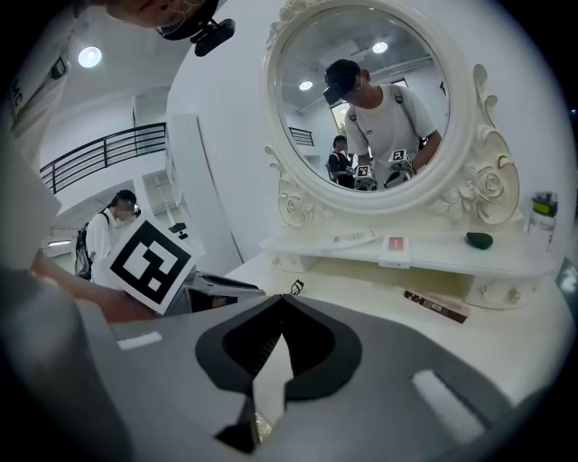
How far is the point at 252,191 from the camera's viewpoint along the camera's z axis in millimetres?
683

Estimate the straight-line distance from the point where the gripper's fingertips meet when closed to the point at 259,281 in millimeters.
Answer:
345

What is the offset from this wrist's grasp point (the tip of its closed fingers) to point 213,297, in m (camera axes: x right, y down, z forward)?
(-0.074, 0.025, 0.027)

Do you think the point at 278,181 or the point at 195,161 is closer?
the point at 278,181

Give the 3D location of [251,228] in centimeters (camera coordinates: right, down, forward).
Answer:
(-21.1, 0.5, 82.8)

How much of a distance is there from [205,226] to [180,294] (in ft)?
3.336

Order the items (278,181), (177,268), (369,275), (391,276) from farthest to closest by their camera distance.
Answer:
(278,181)
(369,275)
(391,276)
(177,268)

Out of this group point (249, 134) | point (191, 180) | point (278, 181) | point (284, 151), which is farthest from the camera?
point (191, 180)

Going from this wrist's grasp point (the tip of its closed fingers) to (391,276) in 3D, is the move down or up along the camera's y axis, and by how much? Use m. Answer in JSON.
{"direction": "down", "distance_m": 0.062}

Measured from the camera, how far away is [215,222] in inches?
40.10

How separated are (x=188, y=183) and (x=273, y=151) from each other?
82.6 centimetres

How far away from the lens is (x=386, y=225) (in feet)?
0.918

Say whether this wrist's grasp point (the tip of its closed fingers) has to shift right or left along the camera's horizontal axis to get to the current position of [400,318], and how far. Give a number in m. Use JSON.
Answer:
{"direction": "right", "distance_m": 0.205}

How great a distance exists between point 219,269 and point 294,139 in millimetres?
1068

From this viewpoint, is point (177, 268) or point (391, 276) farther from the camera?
point (391, 276)

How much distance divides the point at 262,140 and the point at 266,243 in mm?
409

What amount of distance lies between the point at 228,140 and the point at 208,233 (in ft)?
2.259

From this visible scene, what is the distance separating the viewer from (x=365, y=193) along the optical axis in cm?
29.5

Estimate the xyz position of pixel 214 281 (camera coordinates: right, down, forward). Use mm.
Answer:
(-95, 73, 164)

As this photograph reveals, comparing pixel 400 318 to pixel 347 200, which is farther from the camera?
pixel 347 200

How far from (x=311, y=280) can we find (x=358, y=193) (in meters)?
0.258

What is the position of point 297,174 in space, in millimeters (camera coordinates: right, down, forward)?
(36, -162, 395)

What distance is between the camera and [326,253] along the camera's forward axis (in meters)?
0.297

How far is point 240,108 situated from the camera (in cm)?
51.0

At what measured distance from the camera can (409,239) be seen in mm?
214

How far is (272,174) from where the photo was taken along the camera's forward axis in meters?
0.501

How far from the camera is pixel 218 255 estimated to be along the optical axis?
1030 mm
